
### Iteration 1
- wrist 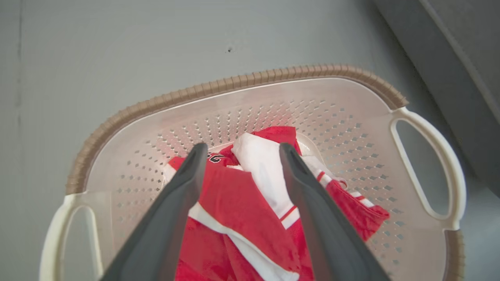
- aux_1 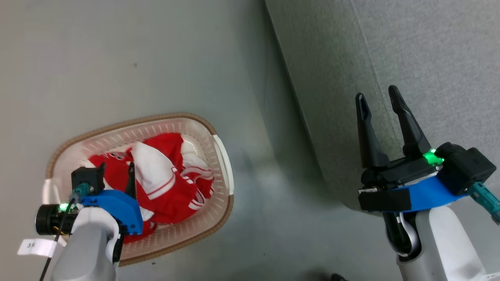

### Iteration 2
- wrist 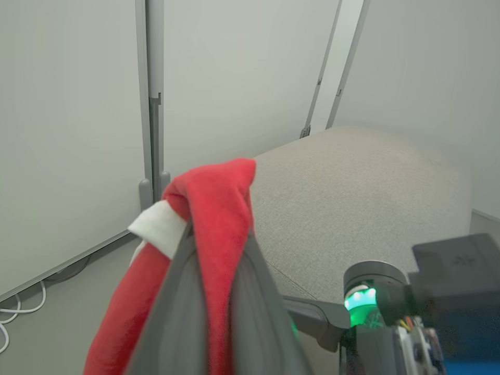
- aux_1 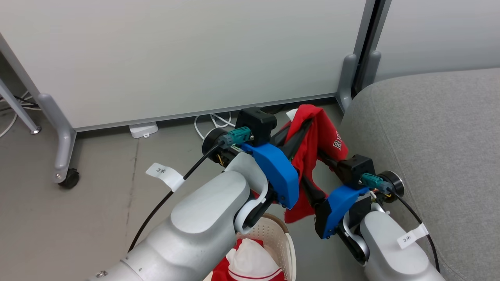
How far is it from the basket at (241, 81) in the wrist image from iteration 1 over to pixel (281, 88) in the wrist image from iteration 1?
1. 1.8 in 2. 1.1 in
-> 1
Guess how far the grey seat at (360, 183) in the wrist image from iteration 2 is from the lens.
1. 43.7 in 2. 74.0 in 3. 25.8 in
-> 3
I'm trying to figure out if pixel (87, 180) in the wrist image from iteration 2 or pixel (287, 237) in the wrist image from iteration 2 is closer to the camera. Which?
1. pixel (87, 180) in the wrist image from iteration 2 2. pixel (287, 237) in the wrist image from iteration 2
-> 2
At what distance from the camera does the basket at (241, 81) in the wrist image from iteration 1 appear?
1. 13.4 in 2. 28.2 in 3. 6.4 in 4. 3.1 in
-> 3
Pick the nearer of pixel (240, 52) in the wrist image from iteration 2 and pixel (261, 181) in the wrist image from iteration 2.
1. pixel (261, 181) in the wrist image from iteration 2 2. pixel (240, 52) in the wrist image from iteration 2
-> 1
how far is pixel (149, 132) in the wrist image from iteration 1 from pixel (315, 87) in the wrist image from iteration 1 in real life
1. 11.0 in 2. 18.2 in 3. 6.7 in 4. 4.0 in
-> 3
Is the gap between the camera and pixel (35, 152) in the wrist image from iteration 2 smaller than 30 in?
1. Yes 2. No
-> 1
